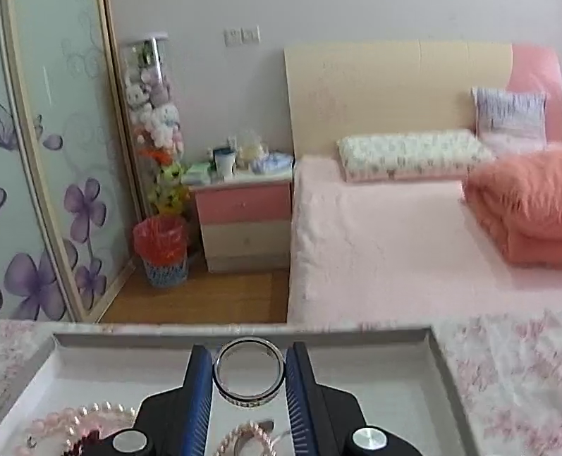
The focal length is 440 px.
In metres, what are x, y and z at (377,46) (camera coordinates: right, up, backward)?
(0.480, 0.887, -1.964)

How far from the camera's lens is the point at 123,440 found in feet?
0.236

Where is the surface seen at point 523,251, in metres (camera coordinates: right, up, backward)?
(0.646, -0.056, -1.029)

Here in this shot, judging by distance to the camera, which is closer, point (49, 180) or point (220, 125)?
point (49, 180)

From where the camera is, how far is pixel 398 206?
148.4 centimetres

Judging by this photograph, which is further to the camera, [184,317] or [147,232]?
[147,232]

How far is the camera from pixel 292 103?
206.7 cm

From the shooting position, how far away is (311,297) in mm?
1026

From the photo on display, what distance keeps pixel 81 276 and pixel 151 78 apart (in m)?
0.975

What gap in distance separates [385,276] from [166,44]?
1.625 meters

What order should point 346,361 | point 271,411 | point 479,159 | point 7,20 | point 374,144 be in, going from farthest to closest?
point 374,144
point 479,159
point 7,20
point 346,361
point 271,411

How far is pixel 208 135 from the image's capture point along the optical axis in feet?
7.310

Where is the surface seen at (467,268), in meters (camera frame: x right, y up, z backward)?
(0.492, -0.100, -1.067)

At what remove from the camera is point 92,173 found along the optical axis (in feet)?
6.080

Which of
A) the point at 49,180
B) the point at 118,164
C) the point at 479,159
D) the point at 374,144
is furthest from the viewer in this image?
the point at 118,164

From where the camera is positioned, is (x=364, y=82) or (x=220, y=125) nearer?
(x=364, y=82)

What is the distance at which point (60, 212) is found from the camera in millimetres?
1566

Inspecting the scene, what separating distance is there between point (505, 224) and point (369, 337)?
1001mm

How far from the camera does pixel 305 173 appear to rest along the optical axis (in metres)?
1.927

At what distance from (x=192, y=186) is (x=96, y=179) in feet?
1.488

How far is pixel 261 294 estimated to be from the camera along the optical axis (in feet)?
6.157

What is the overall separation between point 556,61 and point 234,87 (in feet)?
5.757

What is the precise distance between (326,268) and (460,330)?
2.593 ft
